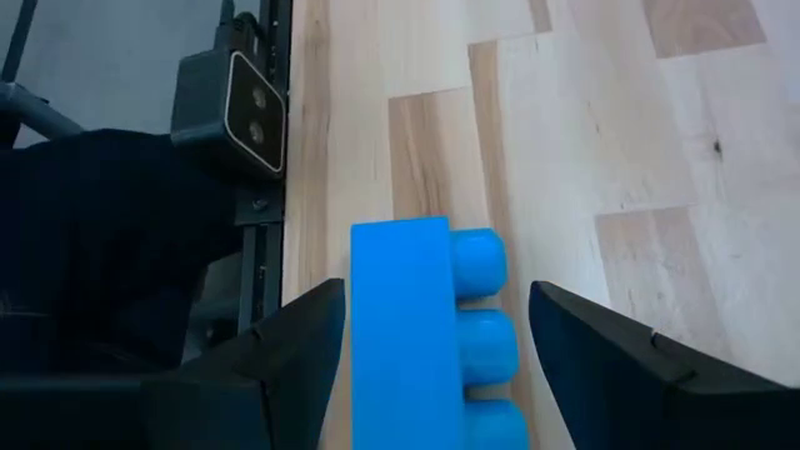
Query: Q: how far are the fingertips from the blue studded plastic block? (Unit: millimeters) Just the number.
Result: 40
